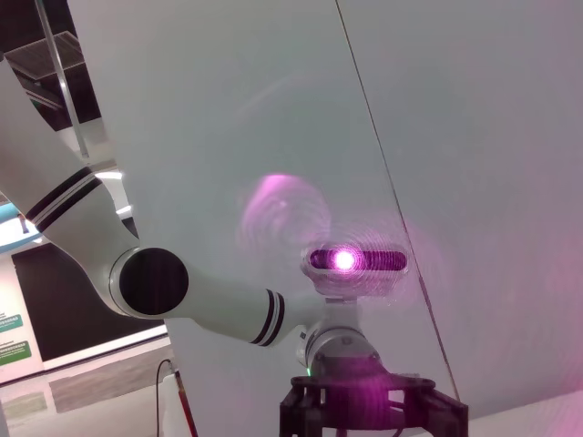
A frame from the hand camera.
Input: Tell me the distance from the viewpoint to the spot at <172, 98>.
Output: 33.1 in
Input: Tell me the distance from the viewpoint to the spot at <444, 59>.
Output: 31.6 in
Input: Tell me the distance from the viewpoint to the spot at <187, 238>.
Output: 33.2 in
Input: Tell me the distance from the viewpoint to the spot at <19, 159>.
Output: 18.2 in
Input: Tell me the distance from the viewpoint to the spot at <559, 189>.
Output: 31.3 in
